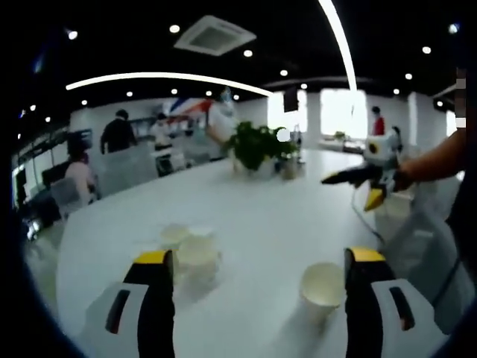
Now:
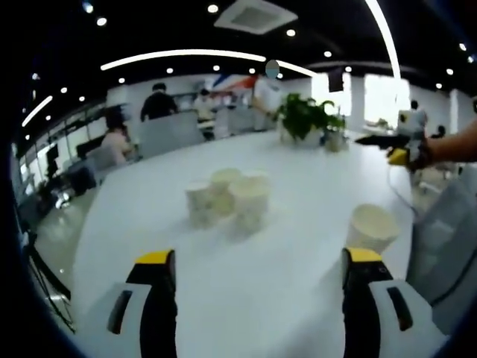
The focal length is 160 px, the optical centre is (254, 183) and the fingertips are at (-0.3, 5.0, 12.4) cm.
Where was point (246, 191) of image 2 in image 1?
[195, 256]
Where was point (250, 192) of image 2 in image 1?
[198, 257]
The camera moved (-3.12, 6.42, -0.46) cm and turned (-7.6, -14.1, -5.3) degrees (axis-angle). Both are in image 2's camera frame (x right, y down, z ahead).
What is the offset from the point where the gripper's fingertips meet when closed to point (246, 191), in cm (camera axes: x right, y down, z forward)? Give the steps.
Match in image 1: (195, 256)
Lens distortion: too large to triangulate
Estimated depth ~ 26.3 cm
Right of the camera = (x - centre x) * depth / focal length = (246 - 254) * 26.3 / 160 = -1.3 cm
Down from the camera = (y - centre y) * depth / focal length = (191 - 183) * 26.3 / 160 = 1.3 cm
Offset = (right, down, depth) - fingertips = (-1.3, 1.3, 26.3) - (-0.3, 5.0, 12.4) = (-1.0, -3.7, 13.9) cm
If I closed now, would that point be between the fingertips? no
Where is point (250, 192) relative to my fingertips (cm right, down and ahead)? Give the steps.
Match in image 1: (198, 257)
Lens distortion: too large to triangulate
Estimated depth ~ 25.9 cm
Right of the camera = (x - centre x) * depth / focal length = (250 - 254) * 25.9 / 160 = -0.6 cm
Down from the camera = (y - centre y) * depth / focal length = (192 - 183) * 25.9 / 160 = 1.5 cm
Offset = (right, down, depth) - fingertips = (-0.6, 1.5, 25.9) - (-0.3, 5.0, 12.4) = (-0.3, -3.5, 13.5) cm
If I closed now, would that point be between the fingertips? no
